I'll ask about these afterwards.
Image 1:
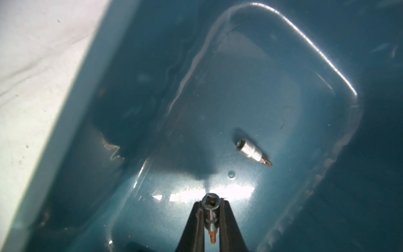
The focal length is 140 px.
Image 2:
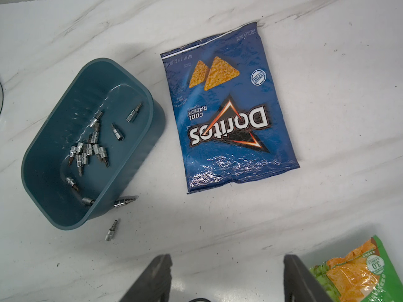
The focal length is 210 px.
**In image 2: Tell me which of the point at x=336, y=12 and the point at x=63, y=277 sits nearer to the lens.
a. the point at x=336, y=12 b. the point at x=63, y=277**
a

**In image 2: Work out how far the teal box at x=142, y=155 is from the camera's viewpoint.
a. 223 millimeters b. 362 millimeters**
b

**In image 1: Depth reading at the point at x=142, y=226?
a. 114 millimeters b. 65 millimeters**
a

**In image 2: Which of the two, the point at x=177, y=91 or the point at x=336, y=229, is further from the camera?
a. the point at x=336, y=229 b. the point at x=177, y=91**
b

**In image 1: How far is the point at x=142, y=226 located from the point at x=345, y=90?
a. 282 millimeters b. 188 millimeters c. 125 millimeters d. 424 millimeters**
b

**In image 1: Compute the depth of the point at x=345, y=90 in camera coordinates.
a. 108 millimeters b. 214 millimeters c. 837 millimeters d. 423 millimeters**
a

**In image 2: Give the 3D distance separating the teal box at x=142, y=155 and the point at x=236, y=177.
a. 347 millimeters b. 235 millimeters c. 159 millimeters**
c

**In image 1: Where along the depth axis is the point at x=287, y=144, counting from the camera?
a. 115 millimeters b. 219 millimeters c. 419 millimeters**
a

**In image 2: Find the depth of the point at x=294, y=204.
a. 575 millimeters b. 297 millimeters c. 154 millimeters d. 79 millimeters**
b

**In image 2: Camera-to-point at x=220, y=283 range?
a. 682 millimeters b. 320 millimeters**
b

